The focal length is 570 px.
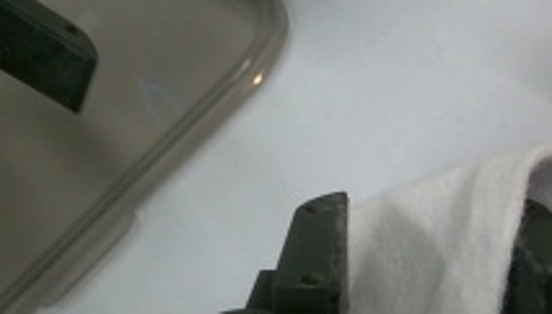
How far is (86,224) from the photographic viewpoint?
8.34 inches

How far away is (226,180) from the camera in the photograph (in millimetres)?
197

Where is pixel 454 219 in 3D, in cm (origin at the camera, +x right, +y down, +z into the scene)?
(3.0, 1.0, 9.0)

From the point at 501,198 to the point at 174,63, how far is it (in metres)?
0.179

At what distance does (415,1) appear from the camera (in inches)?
8.00

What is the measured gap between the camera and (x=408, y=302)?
94 mm

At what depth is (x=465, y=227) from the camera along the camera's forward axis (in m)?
0.088

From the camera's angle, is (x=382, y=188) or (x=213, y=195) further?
(x=213, y=195)

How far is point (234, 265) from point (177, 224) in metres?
0.030

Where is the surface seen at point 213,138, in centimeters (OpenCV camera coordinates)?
(-2.1, -0.6, 21.0)

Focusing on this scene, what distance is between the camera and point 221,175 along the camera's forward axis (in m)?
0.199

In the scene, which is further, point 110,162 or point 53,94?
point 110,162

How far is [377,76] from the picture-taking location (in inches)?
7.57

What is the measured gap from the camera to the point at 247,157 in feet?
0.650

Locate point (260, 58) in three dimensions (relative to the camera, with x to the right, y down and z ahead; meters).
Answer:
(-0.005, -0.037, 0.220)

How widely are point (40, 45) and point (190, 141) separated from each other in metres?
0.059

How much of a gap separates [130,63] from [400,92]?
0.408ft

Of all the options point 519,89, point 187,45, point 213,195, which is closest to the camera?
point 519,89

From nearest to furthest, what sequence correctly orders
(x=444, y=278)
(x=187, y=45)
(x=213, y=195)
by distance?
(x=444, y=278)
(x=213, y=195)
(x=187, y=45)

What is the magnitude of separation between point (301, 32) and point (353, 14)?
0.069ft

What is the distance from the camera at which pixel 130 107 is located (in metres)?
0.238

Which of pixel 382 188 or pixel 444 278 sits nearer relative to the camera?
pixel 444 278

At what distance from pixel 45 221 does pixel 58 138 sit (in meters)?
0.040
